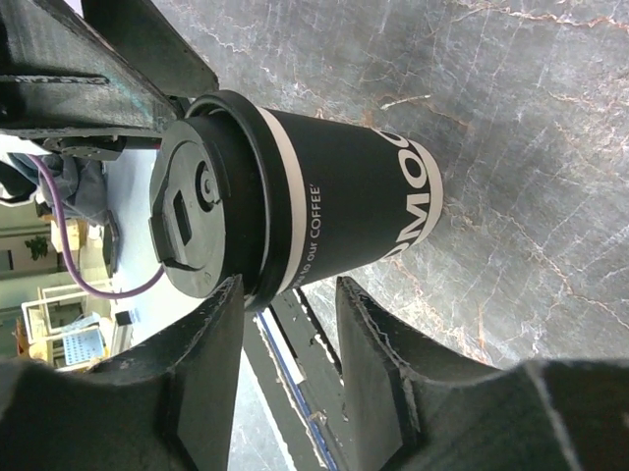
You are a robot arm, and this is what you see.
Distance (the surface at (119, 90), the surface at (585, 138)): 188 millimetres
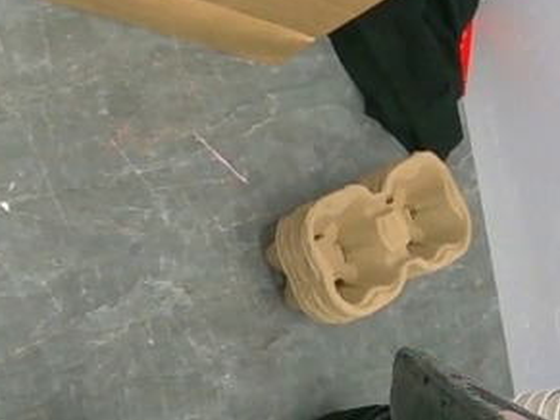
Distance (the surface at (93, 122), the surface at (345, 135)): 295 millimetres
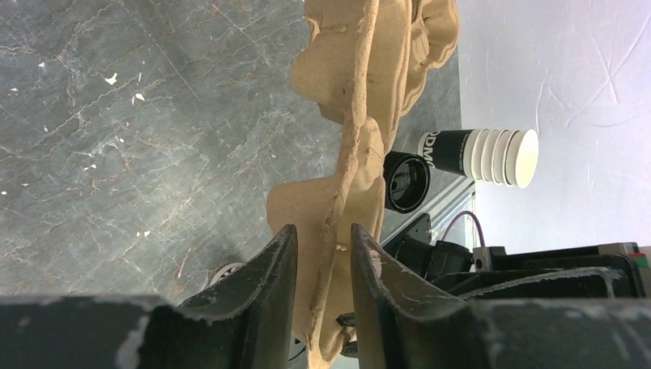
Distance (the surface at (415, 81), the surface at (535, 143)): 221 millimetres
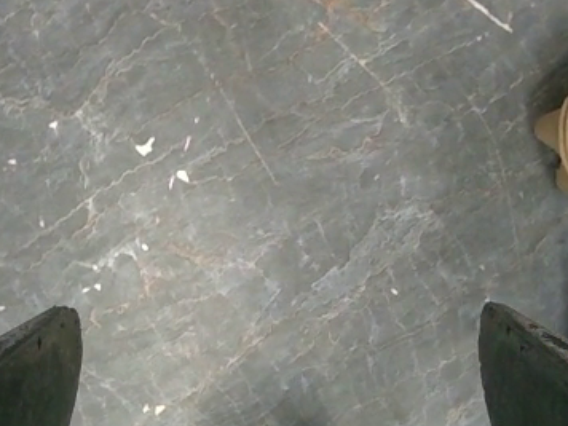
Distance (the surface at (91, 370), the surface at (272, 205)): 133 millimetres
